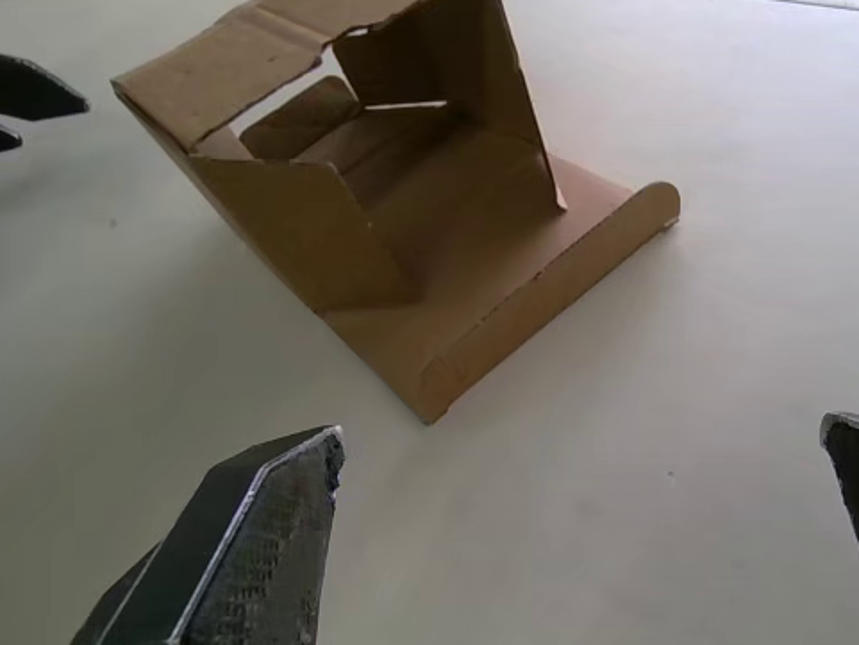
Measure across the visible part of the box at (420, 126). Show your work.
Real size ≈ 10.1 cm
Edge pixels: (268, 263), (514, 43)
Apparent size = √((514 − 268)² + (263 − 43)²) = 330 px
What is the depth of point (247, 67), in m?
0.20
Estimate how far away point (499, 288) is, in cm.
21.8
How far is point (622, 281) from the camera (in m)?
0.21
